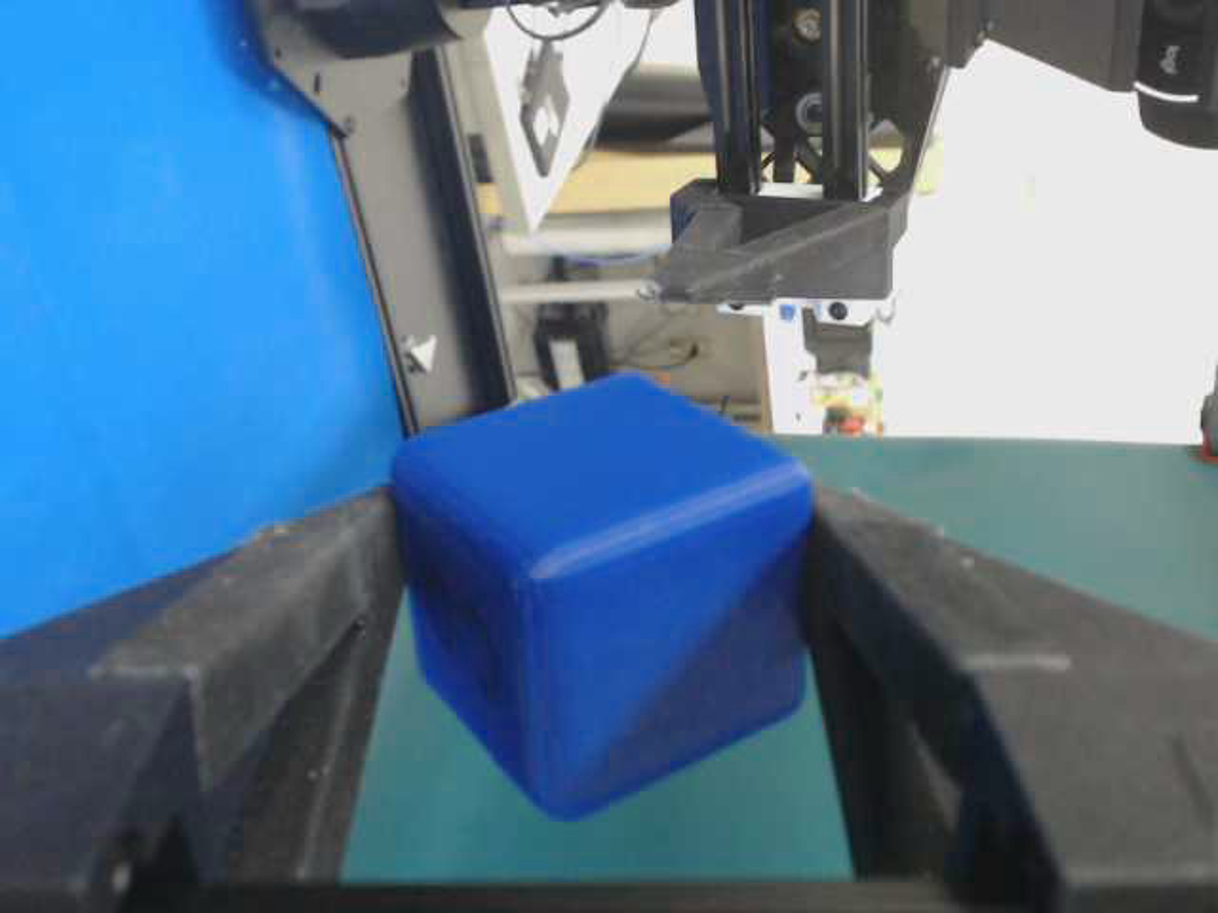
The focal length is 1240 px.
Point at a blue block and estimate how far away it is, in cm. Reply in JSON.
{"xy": [602, 537], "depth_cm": 13.1}
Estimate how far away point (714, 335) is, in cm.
262.0
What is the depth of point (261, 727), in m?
0.11
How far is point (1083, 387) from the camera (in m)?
2.79
